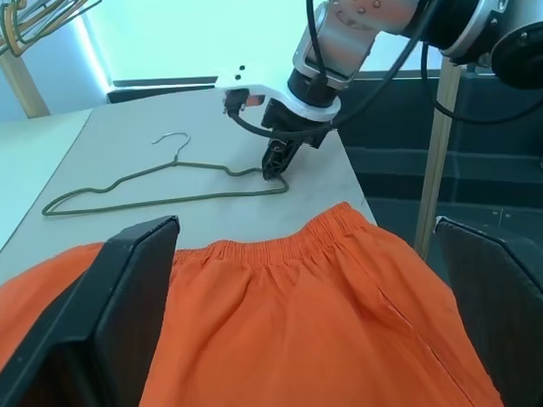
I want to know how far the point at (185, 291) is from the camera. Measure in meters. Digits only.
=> 0.308
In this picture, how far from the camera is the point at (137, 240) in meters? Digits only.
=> 0.079
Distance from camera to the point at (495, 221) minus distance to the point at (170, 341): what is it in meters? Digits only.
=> 0.827
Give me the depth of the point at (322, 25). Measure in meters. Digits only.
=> 0.335
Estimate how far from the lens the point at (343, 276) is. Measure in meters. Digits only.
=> 0.306
